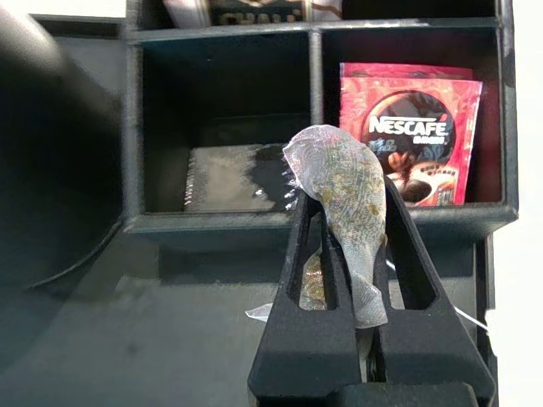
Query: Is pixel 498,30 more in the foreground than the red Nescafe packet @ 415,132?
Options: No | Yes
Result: Yes
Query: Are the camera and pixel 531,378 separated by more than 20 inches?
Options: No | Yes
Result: No
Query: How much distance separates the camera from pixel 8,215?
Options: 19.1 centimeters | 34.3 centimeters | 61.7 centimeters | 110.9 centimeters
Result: 19.1 centimeters
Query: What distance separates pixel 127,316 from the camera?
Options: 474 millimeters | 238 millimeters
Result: 238 millimeters
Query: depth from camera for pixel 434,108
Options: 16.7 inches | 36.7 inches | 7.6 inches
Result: 7.6 inches
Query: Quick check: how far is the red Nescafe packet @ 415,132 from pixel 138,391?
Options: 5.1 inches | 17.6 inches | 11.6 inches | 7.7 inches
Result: 7.7 inches
